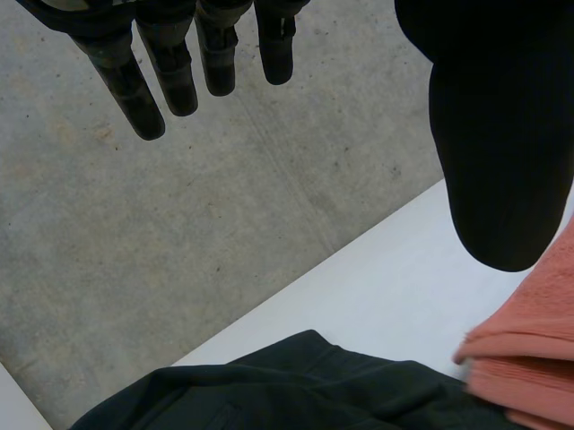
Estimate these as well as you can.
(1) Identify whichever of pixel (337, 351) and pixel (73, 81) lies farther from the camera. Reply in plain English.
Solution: Of pixel (337, 351) and pixel (73, 81), the one farther from the camera is pixel (73, 81).
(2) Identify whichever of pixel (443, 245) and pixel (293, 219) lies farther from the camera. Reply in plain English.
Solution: Of pixel (443, 245) and pixel (293, 219), the one farther from the camera is pixel (293, 219).
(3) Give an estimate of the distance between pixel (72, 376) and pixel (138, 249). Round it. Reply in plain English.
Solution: Going straight from pixel (72, 376) to pixel (138, 249) covers 24 cm.
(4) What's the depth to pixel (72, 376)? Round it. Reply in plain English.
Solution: Pixel (72, 376) is at a depth of 58 cm.
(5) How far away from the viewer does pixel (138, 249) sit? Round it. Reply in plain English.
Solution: Pixel (138, 249) appears at a camera distance of 61 cm.
